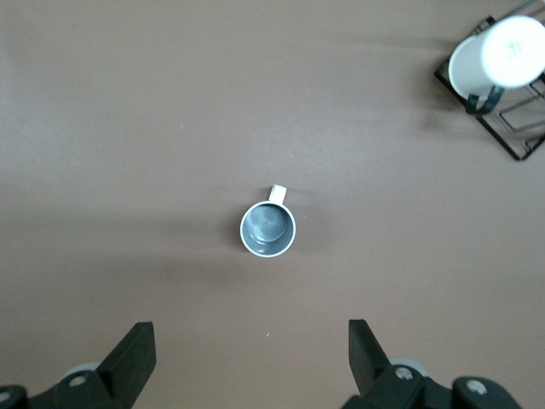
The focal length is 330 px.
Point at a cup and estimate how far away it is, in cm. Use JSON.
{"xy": [267, 225], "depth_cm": 57.0}
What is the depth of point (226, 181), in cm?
57.2
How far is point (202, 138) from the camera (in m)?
0.564
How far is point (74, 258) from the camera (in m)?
0.573
